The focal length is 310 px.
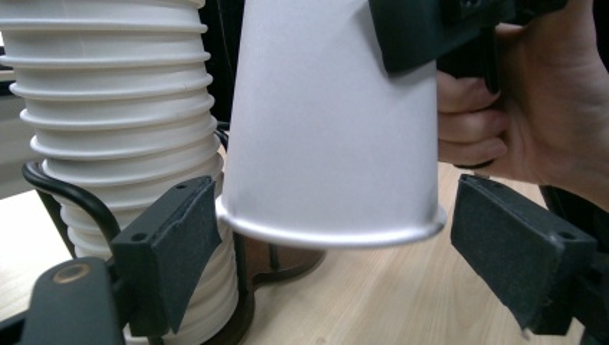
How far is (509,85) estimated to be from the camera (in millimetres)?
165

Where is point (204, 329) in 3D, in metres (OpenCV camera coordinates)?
(-0.061, 0.096, 0.189)

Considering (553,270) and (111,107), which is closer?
(553,270)

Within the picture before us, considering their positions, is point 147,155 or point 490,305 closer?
point 147,155

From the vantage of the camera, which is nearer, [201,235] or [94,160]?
[201,235]

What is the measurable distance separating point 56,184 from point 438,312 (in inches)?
9.76

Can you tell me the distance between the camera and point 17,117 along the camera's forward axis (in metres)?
1.129

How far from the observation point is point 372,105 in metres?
0.089

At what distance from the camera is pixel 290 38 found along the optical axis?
0.290ft

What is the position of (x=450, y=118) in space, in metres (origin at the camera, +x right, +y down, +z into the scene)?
(0.078, -0.029, 0.166)

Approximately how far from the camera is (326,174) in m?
0.092

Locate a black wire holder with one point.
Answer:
(50, 184)

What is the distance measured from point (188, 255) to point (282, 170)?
1.38 inches

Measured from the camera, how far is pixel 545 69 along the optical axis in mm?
145

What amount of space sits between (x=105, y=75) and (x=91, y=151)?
3.3 cm

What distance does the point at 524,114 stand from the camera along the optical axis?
16.6 centimetres

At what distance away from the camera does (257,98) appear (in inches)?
3.78

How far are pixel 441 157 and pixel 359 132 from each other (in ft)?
0.365
